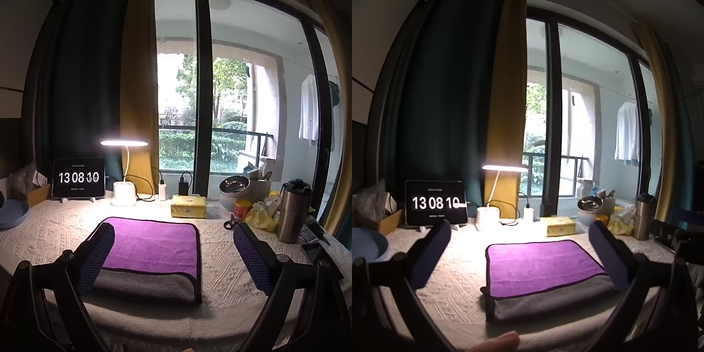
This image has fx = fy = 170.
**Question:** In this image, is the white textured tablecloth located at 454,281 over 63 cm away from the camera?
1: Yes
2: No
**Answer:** 2

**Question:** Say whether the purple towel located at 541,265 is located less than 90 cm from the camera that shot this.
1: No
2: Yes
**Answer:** 2

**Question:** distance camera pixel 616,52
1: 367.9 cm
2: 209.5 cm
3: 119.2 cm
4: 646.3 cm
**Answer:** 3

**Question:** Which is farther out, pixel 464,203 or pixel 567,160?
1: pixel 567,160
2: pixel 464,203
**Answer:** 1

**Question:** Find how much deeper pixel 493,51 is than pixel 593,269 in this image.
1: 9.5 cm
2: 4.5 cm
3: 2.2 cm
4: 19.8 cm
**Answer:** 4

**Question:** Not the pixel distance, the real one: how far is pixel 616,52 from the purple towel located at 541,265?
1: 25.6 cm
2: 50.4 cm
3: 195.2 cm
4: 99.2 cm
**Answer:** 3

